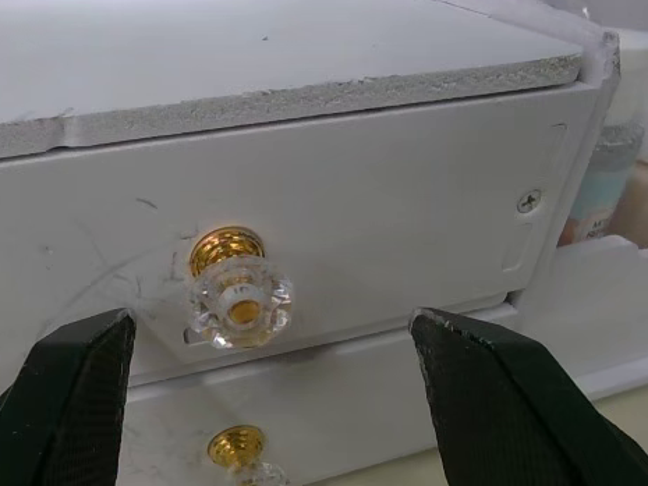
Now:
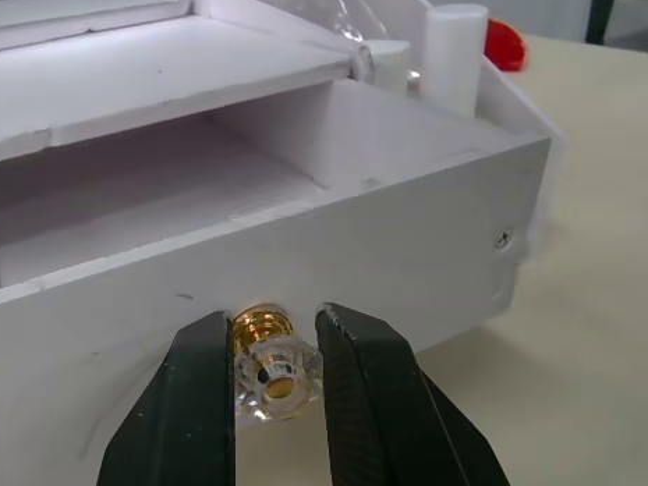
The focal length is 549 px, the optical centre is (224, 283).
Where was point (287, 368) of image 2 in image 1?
moved
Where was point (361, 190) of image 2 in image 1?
moved
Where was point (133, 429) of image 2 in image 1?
on the gripper
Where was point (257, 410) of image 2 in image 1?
on the gripper
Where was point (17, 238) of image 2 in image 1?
hidden
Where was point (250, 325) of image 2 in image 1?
moved
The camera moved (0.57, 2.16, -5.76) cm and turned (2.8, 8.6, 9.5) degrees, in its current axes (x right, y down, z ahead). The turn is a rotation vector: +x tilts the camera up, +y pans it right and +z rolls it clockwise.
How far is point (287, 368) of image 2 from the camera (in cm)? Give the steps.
Same point in image 1: it moved, so can't triangulate
Depth by eye ≈ 9.6 cm
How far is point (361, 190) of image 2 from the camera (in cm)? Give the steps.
Same point in image 1: it moved, so can't triangulate
Depth by eye ≈ 10.1 cm
